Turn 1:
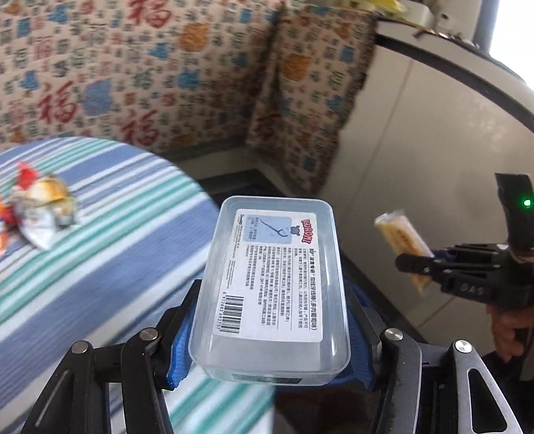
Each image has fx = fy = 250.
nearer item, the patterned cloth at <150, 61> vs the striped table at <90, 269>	The striped table.
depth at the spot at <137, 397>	0.047 metres.
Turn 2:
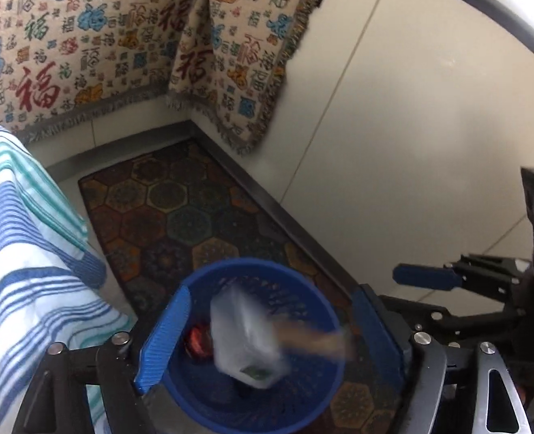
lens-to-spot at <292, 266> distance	0.678 metres.
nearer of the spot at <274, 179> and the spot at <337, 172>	The spot at <337, 172>.
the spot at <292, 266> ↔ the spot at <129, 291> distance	0.428 metres.
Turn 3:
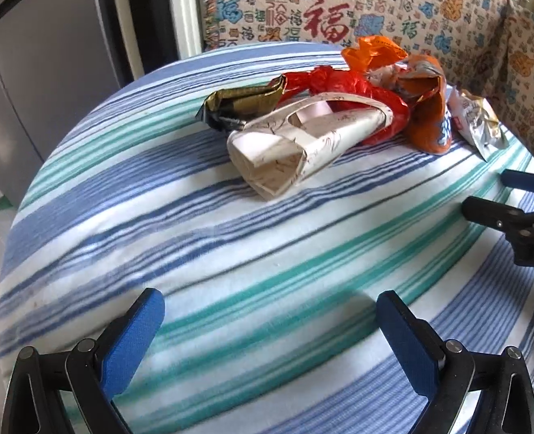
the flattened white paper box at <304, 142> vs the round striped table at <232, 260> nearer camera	The flattened white paper box.
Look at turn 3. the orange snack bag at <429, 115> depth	0.150 metres.
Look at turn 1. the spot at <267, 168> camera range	1.020 metres.
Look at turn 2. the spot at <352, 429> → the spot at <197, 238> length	0.642 metres.
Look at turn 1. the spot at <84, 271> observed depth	0.191 metres.
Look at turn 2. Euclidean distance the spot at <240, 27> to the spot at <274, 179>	0.388 metres.
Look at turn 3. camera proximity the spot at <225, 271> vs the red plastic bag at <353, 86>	The spot at <225, 271>.
